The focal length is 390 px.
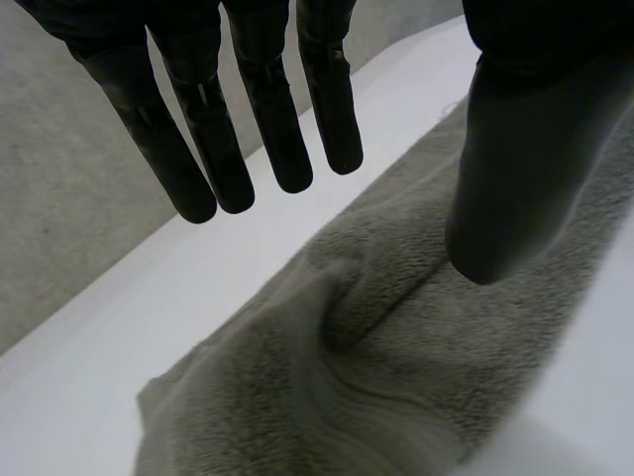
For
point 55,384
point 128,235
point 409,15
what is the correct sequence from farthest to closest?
1. point 409,15
2. point 128,235
3. point 55,384

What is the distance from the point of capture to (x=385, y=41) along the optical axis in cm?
96.6

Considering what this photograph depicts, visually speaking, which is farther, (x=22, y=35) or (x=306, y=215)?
(x=22, y=35)

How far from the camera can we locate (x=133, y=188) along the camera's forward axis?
633 mm

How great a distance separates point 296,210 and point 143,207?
0.34 meters

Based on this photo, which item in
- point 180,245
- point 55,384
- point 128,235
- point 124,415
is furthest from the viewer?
point 128,235

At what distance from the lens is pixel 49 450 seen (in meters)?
0.29

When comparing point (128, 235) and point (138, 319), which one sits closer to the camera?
point (138, 319)

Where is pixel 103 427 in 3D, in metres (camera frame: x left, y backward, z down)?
(0.157, -0.283, 0.137)

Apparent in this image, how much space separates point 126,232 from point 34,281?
0.467ft

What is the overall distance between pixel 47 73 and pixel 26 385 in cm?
42.3

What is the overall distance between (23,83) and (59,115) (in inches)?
2.16

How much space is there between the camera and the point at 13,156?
534 millimetres

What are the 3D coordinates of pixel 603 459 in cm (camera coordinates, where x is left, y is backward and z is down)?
(-10.1, -13.6, 7.7)

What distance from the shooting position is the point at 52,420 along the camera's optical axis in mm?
326

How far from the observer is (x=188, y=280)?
42.1 cm

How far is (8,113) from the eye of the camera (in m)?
0.53

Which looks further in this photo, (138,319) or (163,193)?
(163,193)

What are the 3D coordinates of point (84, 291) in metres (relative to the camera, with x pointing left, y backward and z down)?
(0.357, -0.590, 0.076)

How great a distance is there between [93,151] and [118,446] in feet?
1.59

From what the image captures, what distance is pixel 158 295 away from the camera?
427mm

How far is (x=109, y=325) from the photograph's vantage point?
0.43 meters

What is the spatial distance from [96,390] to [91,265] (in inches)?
13.00
